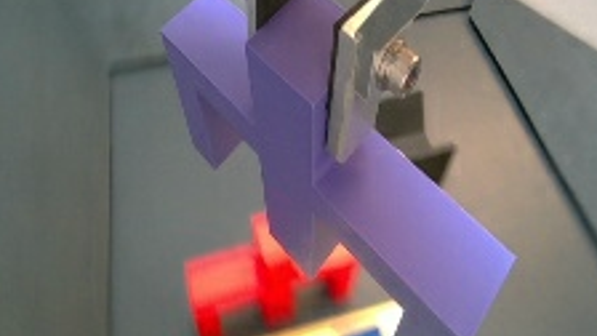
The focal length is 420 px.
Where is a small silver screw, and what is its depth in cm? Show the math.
Location: (398, 68)
Endpoints: (377, 66), (419, 66)
Size in pixels = 419 - 377 = 42 px
Physical size ~ 1.2 cm
Depth = focal length * physical size / size in pixels = 420 * 1.2 / 42 = 12.0 cm
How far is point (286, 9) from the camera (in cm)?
15.0
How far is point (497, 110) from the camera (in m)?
0.559
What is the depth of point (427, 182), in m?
0.159
